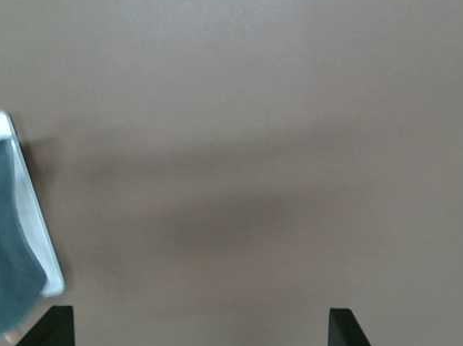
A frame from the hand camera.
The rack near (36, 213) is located 43.2 centimeters from the end effector's fingertips.
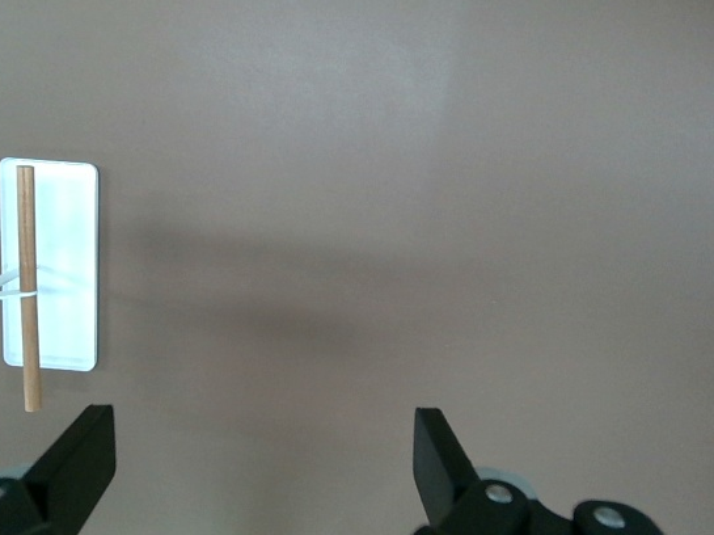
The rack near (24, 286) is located 38.8 centimeters from the end effector's fingertips.
